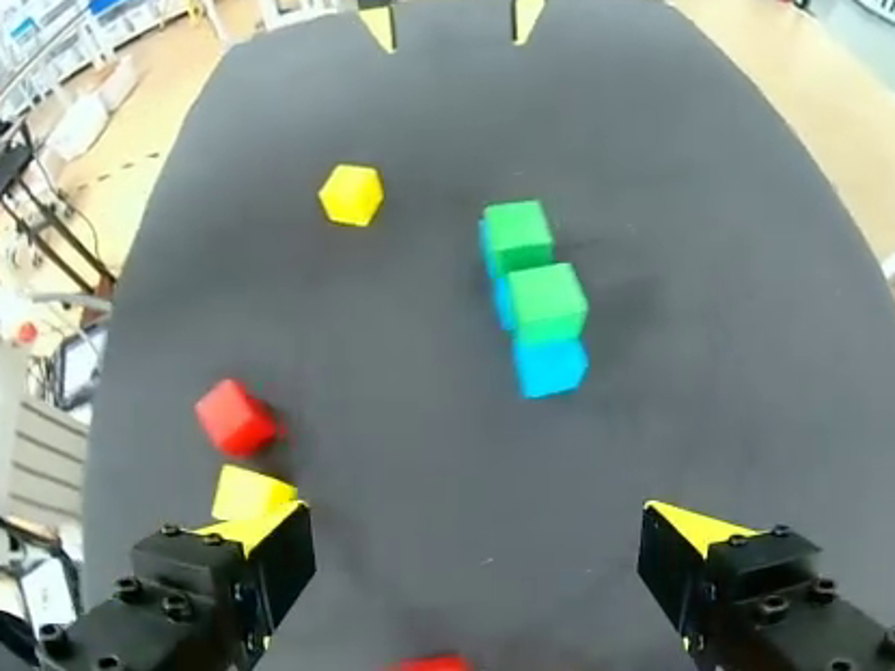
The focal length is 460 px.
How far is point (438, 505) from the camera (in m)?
0.228
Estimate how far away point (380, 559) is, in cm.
21.5
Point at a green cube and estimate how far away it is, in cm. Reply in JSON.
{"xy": [548, 300], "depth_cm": 21.4}
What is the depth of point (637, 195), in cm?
32.2
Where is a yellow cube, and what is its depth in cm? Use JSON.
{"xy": [352, 193], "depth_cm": 28.9}
